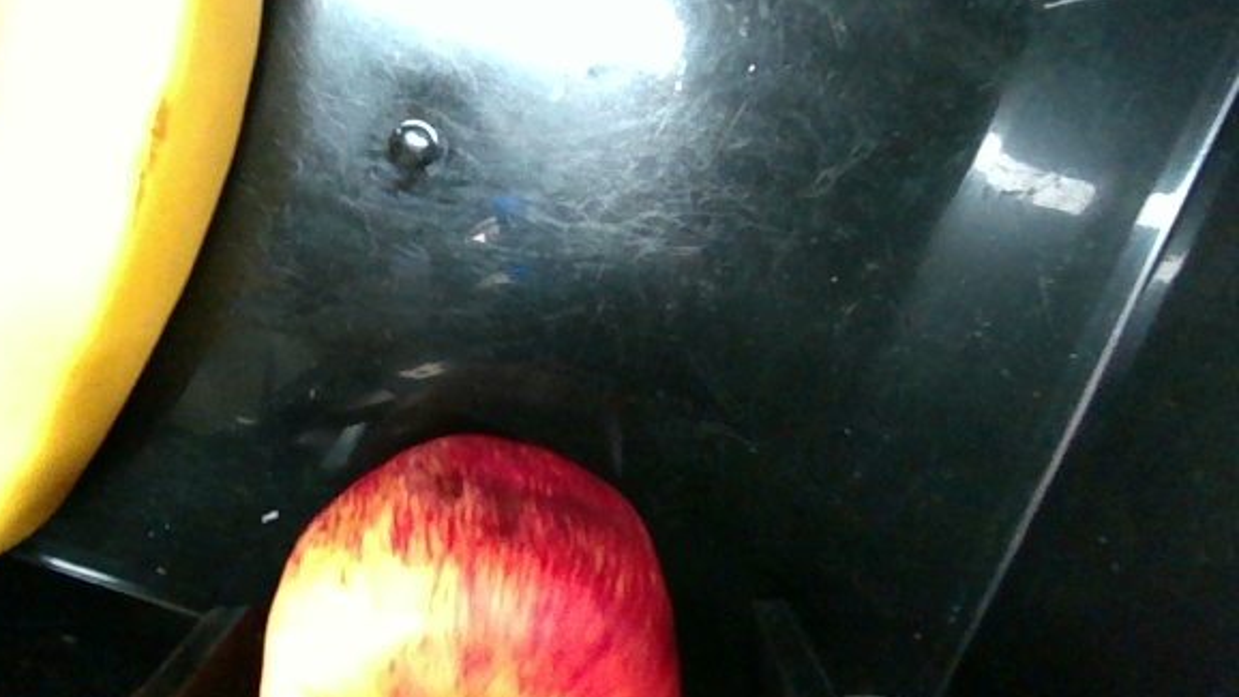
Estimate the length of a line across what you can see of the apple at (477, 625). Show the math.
Physical span: about 5.8 cm
Opposite edges: (269, 625), (672, 625)
Span in the image = 672 - 269 = 403 px
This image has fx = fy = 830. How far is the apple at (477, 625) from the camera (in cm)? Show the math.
Distance from the camera = focal length * physical span / span in the image = 830 * 5.8 / 403 = 11.9 cm
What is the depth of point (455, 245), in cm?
16.6
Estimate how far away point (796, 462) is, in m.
0.177
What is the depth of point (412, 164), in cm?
16.3
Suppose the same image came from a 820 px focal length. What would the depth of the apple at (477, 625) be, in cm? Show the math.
Distance from the camera = focal length * physical span / span in the image = 820 * 5.8 / 403 = 11.8 cm
